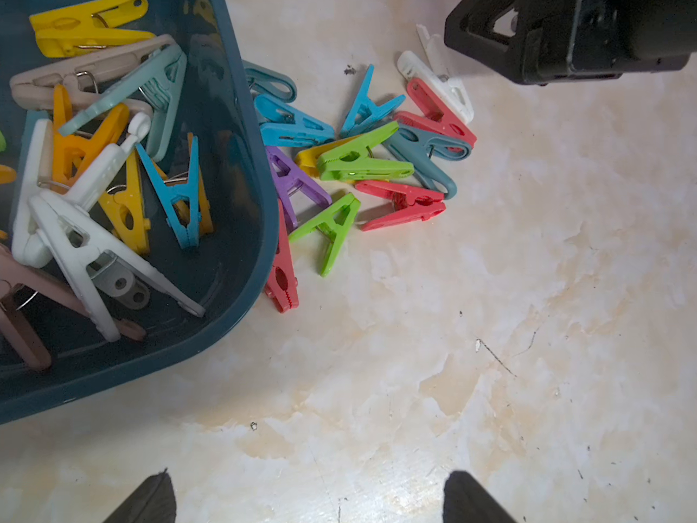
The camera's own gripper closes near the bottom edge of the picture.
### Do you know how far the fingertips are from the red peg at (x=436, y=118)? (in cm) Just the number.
22.5

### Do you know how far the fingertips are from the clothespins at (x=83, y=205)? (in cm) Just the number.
13.1

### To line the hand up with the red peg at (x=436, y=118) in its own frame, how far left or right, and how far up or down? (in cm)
right 8.7, up 7.7

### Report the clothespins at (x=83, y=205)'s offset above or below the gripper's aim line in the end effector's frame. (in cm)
up 5.2

